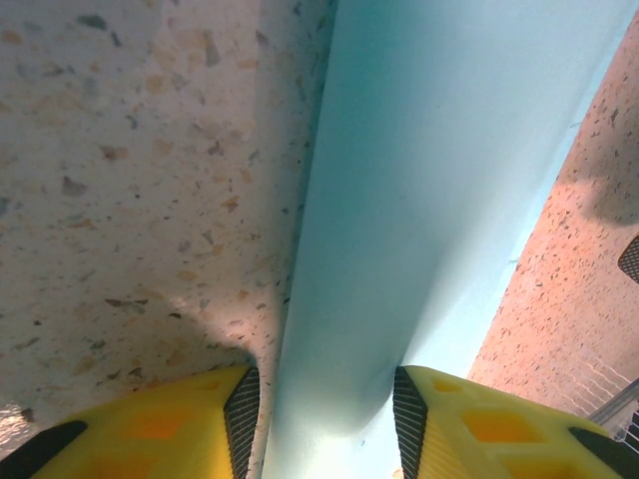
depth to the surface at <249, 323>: 8.4 centimeters.
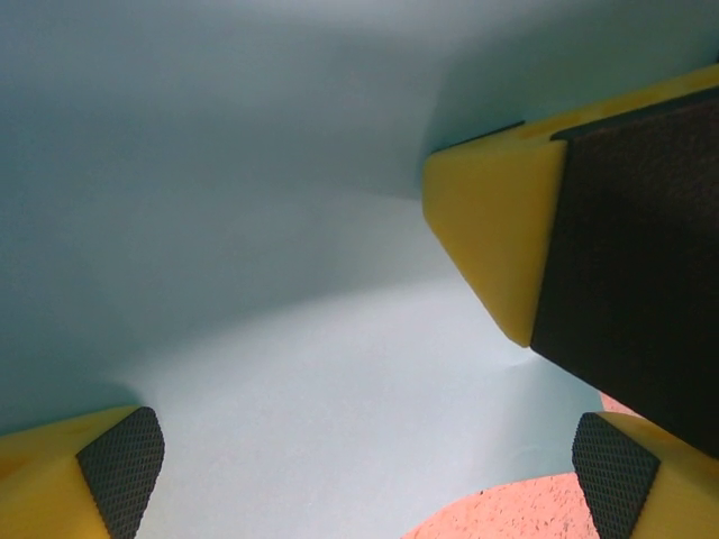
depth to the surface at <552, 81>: 14.0 centimeters.
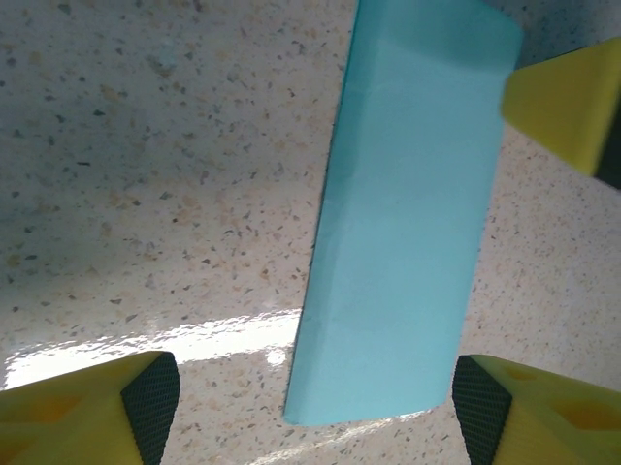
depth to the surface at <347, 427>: 18.6 centimeters.
